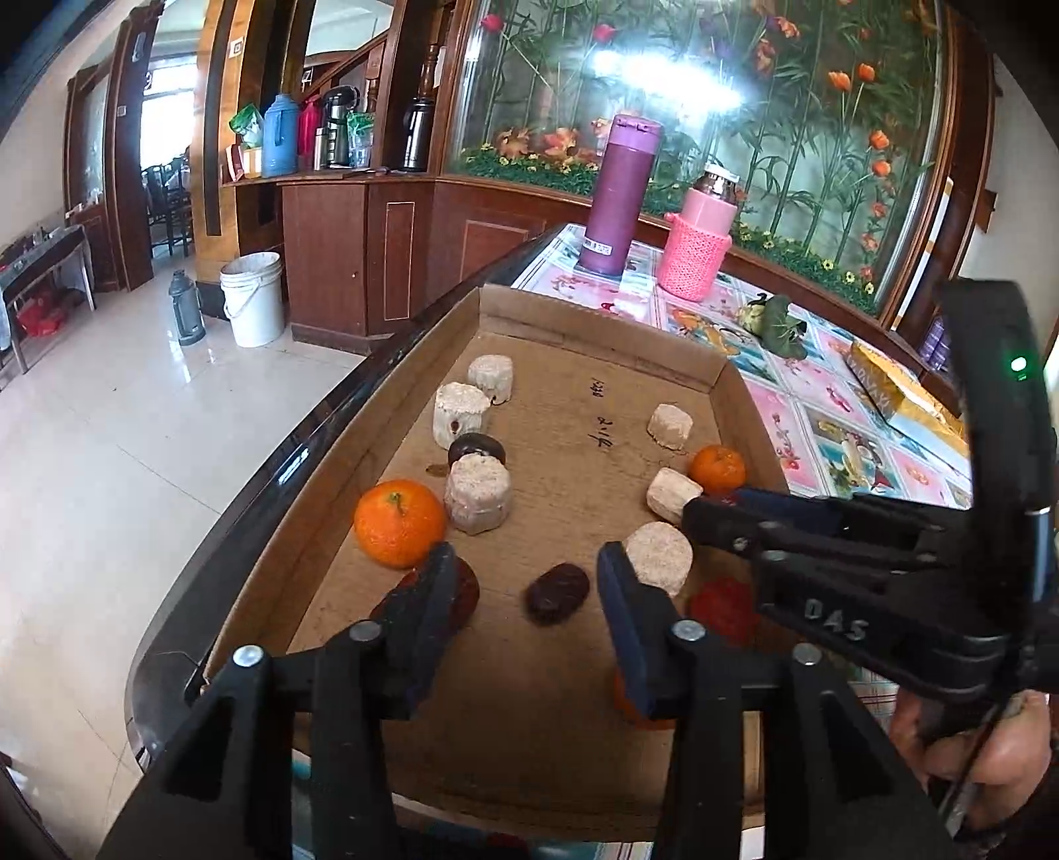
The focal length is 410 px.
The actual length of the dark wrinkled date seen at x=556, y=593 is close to 2.7 cm.
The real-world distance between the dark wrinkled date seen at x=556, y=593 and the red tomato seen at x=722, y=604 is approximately 6.8 cm.
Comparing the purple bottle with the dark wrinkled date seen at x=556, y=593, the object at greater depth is the purple bottle.
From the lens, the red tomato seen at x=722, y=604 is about 14.1 cm away.
